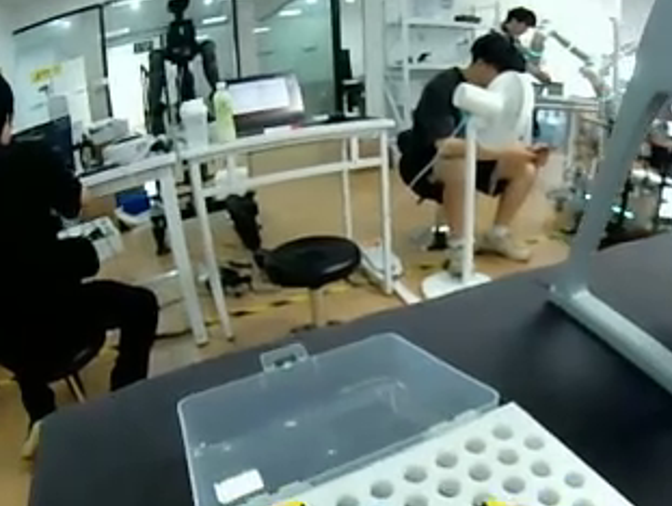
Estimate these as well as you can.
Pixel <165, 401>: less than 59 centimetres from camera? Yep
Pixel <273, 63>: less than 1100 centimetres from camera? Yep
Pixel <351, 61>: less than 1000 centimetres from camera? Yep
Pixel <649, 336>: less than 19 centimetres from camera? Nope
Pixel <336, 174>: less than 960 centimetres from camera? Yep
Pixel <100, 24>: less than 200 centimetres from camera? Nope
